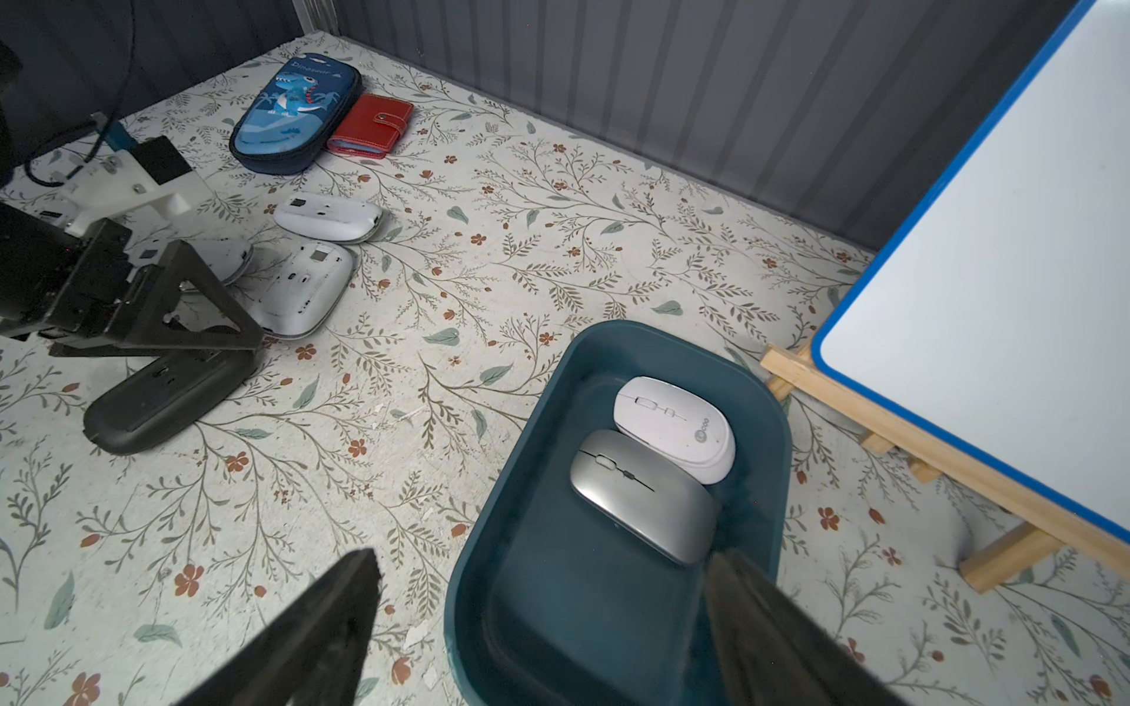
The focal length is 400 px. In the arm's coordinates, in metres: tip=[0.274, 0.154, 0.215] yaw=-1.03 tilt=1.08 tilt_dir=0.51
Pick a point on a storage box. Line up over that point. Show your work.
Storage box: pixel (551, 610)
Going straight down, the gripper lands at: (530, 621)
Error right in the picture ≈ 0.014 m
Error up in the picture ≈ 0.006 m
Picture right, in the arm's axes = (cos(yaw), sin(yaw)) = (cos(-1.03), sin(-1.03)) = (0.515, -0.857)
Picture up, in the arm's axes = (-sin(yaw), cos(yaw)) = (0.857, 0.515)
Move = error right × picture right + error up × picture up = 0.014 × (0.515, -0.857) + 0.006 × (0.857, 0.515) = (0.012, -0.009) m
New position = tip + move = (0.274, 0.154) + (0.012, -0.009) = (0.286, 0.145) m
Distance to move = √(0.012² + (-0.009)²) = 0.015 m
Lined up already (within 0.02 m)? 0.015 < 0.02, so yes
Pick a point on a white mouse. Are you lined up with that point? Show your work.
White mouse: pixel (672, 428)
Going straight down, the gripper lands at: (530, 621)
Error right in the picture ≈ 0.104 m
Error up in the picture ≈ 0.115 m
Picture right, in the arm's axes = (cos(yaw), sin(yaw)) = (cos(-1.03), sin(-1.03)) = (0.515, -0.857)
Picture up, in the arm's axes = (-sin(yaw), cos(yaw)) = (0.857, 0.515)
Move = error right × picture right + error up × picture up = 0.104 × (0.515, -0.857) + 0.115 × (0.857, 0.515) = (0.152, -0.030) m
New position = tip + move = (0.274, 0.154) + (0.152, -0.030) = (0.426, 0.124) m
Distance to move = √(0.152² + (-0.030)²) = 0.155 m
Lined up (within 0.02 m)? 0.155 ≥ 0.02, so no
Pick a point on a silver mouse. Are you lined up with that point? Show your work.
Silver mouse: pixel (642, 495)
Going straight down, the gripper lands at: (530, 621)
Error right in the picture ≈ 0.075 m
Error up in the picture ≈ 0.069 m
Picture right, in the arm's axes = (cos(yaw), sin(yaw)) = (cos(-1.03), sin(-1.03)) = (0.515, -0.857)
Picture up, in the arm's axes = (-sin(yaw), cos(yaw)) = (0.857, 0.515)
Move = error right × picture right + error up × picture up = 0.075 × (0.515, -0.857) + 0.069 × (0.857, 0.515) = (0.098, -0.029) m
New position = tip + move = (0.274, 0.154) + (0.098, -0.029) = (0.372, 0.125) m
Distance to move = √(0.098² + (-0.029)²) = 0.102 m
Lined up (within 0.02 m)? 0.102 ≥ 0.02, so no
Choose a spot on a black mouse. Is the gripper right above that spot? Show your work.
Black mouse: pixel (165, 398)
Going straight down, the gripper lands at: (530, 621)
Error right in the picture ≈ -0.285 m
Error up in the picture ≈ 0.130 m
Picture right, in the arm's axes = (cos(yaw), sin(yaw)) = (cos(-1.03), sin(-1.03)) = (0.515, -0.857)
Picture up, in the arm's axes = (-sin(yaw), cos(yaw)) = (0.857, 0.515)
Move = error right × picture right + error up × picture up = -0.285 × (0.515, -0.857) + 0.130 × (0.857, 0.515) = (-0.035, 0.311) m
New position = tip + move = (0.274, 0.154) + (-0.035, 0.311) = (0.239, 0.465) m
Distance to move = √((-0.035)² + 0.311²) = 0.313 m
Lined up (within 0.02 m)? 0.313 ≥ 0.02, so no
